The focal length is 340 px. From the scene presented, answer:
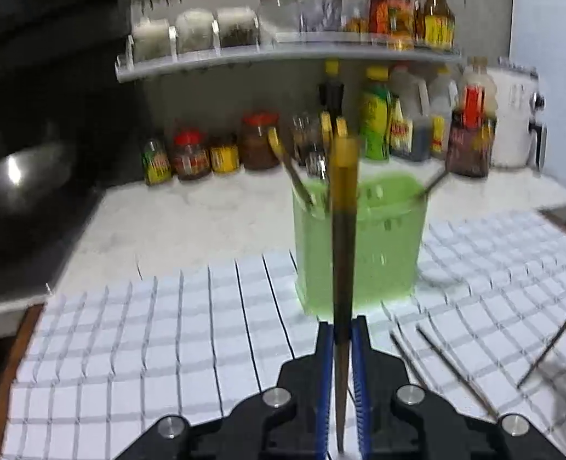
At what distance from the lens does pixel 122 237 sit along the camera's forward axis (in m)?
0.581

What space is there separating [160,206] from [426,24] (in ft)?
2.398

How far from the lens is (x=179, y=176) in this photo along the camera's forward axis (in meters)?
0.773

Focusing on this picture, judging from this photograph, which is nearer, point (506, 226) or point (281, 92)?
point (506, 226)

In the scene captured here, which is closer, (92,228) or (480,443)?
(480,443)

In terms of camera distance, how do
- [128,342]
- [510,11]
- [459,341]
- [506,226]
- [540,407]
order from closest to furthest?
[540,407]
[459,341]
[128,342]
[506,226]
[510,11]

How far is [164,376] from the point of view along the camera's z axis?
30.5 centimetres

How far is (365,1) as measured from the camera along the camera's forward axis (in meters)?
0.648

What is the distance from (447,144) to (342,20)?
0.419 m

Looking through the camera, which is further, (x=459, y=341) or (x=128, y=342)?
(x=128, y=342)

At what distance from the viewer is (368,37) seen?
0.654 meters

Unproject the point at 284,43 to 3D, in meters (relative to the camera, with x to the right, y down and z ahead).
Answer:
(-0.011, -0.386, 0.626)

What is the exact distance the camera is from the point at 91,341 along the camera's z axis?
1.145ft

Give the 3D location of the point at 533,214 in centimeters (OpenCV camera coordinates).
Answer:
(50.5, -4.0, 54.8)

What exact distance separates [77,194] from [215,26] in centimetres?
47.7

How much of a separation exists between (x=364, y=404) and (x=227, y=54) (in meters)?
0.658

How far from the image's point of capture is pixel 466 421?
0.211 feet

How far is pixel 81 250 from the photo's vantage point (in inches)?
21.72

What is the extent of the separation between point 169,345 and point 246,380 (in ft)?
0.331

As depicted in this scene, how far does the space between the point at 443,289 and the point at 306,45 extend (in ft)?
1.780

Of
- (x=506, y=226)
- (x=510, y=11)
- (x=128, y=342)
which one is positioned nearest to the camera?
(x=128, y=342)

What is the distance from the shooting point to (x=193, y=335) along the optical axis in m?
0.356

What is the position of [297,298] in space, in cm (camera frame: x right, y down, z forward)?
(1.7, 8.3, 40.2)
